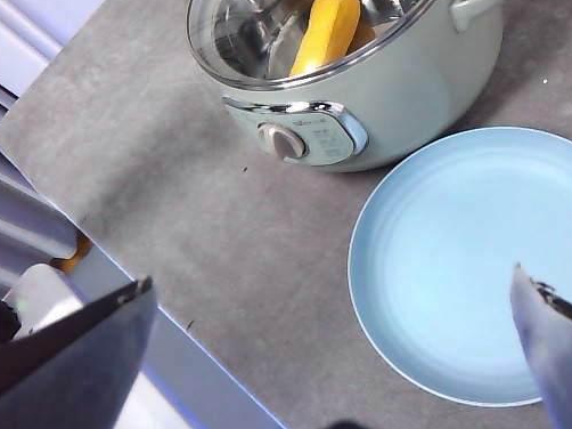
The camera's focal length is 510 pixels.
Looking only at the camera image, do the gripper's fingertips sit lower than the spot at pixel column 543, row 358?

no

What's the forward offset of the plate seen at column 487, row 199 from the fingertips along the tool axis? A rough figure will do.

~24 centimeters

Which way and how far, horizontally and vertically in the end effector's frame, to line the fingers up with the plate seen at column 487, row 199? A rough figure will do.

right: 11 centimeters / down: 7 centimeters

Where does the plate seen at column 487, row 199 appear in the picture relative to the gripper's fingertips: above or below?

above

